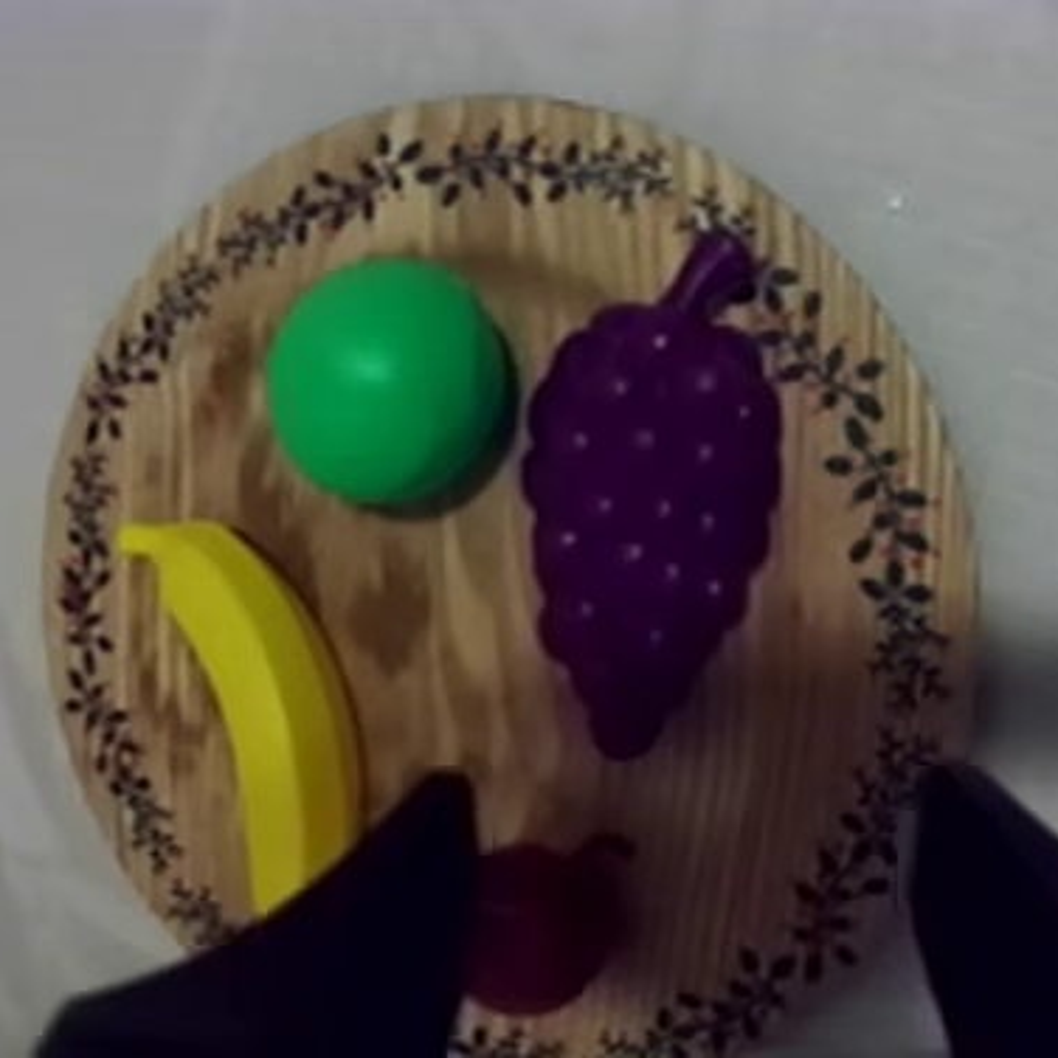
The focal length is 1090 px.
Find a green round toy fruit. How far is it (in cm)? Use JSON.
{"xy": [386, 364], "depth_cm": 28.1}
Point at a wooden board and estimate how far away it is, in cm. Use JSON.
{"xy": [550, 195], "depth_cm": 32.4}
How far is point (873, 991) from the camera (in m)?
0.30
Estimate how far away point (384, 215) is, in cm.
33.8
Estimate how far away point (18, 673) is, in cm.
39.2
